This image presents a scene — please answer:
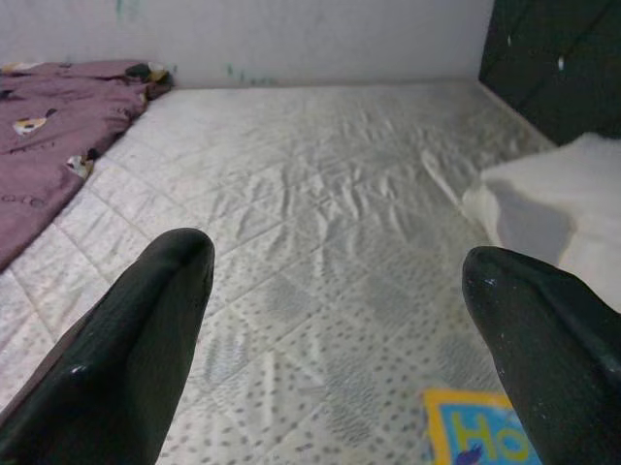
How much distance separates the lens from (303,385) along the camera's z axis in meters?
0.47

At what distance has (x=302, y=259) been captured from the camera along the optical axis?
0.65 meters

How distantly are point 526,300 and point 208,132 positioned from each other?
3.528ft

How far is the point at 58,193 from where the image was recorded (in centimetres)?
80.1

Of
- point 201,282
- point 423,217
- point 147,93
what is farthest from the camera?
point 147,93

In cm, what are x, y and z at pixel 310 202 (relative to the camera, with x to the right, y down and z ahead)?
(-0.9, -5.9, 78.1)

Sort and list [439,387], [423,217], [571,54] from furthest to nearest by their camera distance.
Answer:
1. [571,54]
2. [423,217]
3. [439,387]

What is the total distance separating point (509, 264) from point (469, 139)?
0.99 metres

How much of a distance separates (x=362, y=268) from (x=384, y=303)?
0.256 feet

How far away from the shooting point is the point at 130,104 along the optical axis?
3.780 ft

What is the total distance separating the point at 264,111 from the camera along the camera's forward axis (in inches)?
45.97

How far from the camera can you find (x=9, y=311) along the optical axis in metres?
0.57

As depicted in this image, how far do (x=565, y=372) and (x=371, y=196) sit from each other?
74.2 centimetres

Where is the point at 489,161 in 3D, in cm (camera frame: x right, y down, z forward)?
(39.8, -16.4, 90.3)

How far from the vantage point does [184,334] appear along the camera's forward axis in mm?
84

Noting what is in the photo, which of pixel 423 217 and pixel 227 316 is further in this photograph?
pixel 423 217

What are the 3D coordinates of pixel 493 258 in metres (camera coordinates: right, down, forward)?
(0.042, 0.006, 0.092)

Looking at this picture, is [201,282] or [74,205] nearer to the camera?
[201,282]

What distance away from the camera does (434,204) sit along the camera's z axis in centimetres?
77.1

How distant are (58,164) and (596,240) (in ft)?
3.28

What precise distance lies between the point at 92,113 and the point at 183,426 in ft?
3.16

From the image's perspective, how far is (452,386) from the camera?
0.47 m

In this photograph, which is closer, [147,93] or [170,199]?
[170,199]
